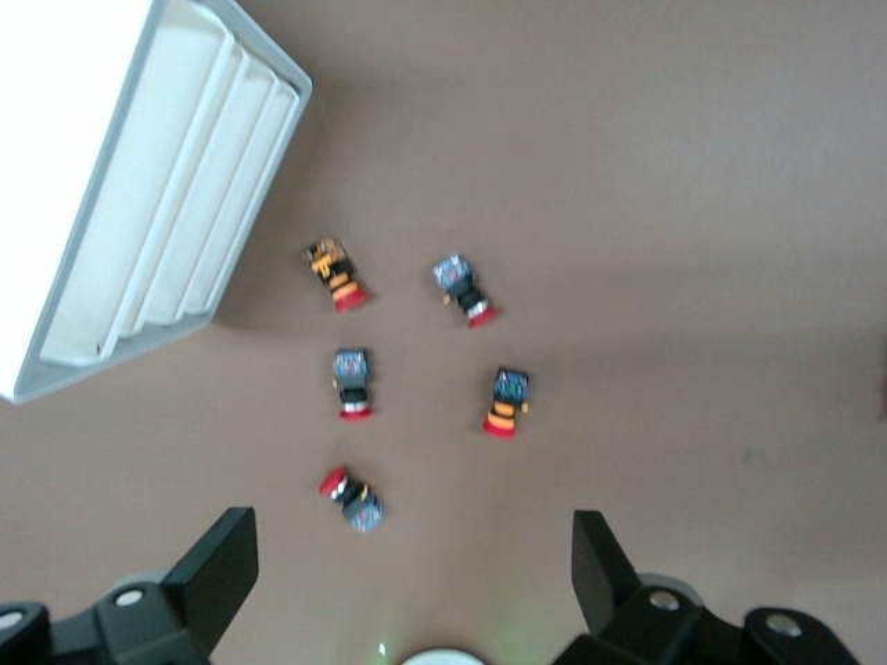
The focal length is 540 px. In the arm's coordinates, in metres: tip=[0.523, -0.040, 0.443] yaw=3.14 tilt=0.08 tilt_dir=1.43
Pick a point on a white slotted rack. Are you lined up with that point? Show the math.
White slotted rack: pixel (154, 207)
Where the gripper would land: (443, 325)
Offset right in the image ≈ -0.206 m
Offset up in the image ≈ 0.123 m
Image right, in the arm's axes = (cos(yaw), sin(yaw)) = (cos(3.14), sin(3.14)) = (-1.000, 0.002)
Image up, in the arm's axes = (-sin(yaw), cos(yaw)) = (-0.002, -1.000)
Move = offset right × image right + offset up × image up = -0.206 × (-1.000, 0.002) + 0.123 × (-0.002, -1.000) = (0.206, -0.123) m
Goal = tip + move = (0.523, -0.040) + (0.206, -0.123) = (0.729, -0.163) m
Length of the move = √(0.206² + (-0.123)²) = 0.240 m
Lined up (within 0.02 m)? 0.240 ≥ 0.02, so no
